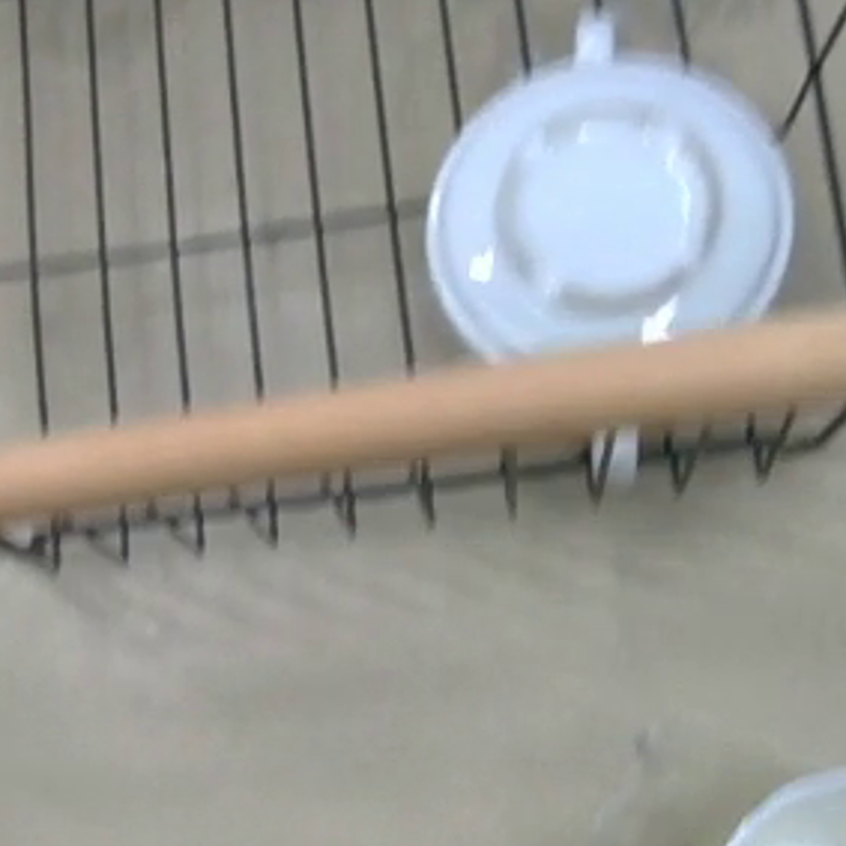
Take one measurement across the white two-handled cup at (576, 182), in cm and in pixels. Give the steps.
Actual size ≈ 10.2 cm
Endpoints: (432, 199), (785, 158)
Apparent size = √((785 − 432)² + (199 − 158)²) = 355 px
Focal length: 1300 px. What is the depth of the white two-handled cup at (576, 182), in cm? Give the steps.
Depth = focal length × actual size ÷ apparent size = 1300 × 10.2 ÷ 355 = 37.4 cm
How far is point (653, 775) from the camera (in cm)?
42.2
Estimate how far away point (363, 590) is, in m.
0.45
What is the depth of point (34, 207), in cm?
50.1
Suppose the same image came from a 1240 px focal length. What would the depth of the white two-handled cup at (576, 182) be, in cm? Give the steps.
Depth = focal length × actual size ÷ apparent size = 1240 × 10.2 ÷ 355 = 35.6 cm
